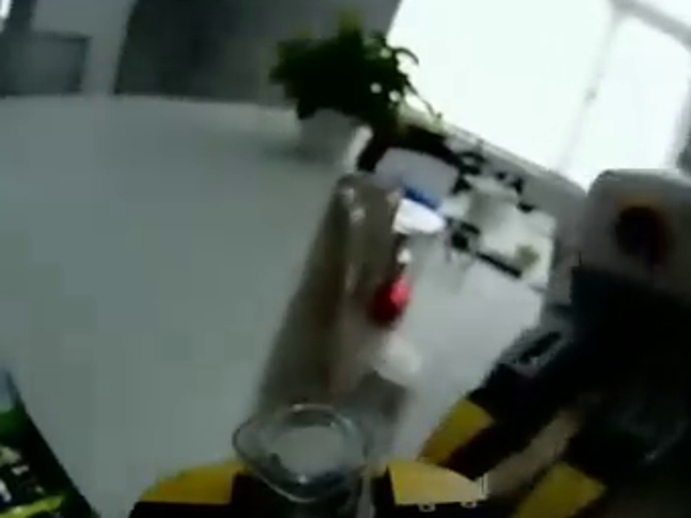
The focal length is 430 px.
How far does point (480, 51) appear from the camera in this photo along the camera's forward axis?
2076mm

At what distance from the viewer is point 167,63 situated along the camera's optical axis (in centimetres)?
272.8

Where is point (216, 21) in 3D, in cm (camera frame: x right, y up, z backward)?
(-83.3, 163.8, -253.5)

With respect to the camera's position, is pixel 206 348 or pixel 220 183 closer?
pixel 206 348

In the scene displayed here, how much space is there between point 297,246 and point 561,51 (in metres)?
2.131

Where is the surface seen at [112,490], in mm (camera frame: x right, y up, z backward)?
(-119, -121, -178)

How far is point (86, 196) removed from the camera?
45.1cm

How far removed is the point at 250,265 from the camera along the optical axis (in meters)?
0.446

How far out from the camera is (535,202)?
4.973 feet

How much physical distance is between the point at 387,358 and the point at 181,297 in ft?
0.782

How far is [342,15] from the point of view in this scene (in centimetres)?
97.6

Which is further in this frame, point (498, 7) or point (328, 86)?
point (498, 7)

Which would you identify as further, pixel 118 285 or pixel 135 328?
pixel 118 285

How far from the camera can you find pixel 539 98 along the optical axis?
2.018 m

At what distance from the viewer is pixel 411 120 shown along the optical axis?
1085 mm

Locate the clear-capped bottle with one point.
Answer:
(307, 492)

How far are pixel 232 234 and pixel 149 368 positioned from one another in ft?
0.827

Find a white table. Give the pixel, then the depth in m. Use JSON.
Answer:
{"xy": [13, 246], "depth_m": 0.314}

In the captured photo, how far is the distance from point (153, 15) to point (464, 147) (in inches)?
99.82
